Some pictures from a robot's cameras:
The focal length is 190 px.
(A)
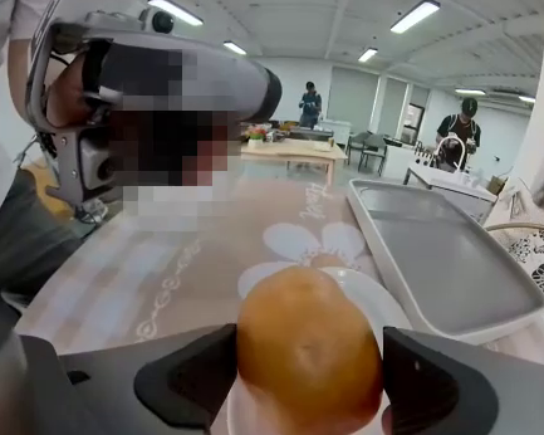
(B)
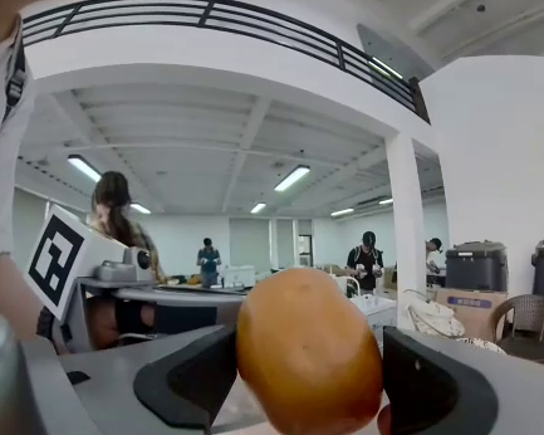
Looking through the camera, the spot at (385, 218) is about 5.27m away.
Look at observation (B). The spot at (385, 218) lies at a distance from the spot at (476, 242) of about 4.39m.
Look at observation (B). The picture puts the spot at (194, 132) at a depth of 2.22m.
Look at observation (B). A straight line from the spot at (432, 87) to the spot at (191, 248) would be 6.57m long.
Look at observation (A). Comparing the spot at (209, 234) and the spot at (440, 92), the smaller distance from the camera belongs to the spot at (209, 234).
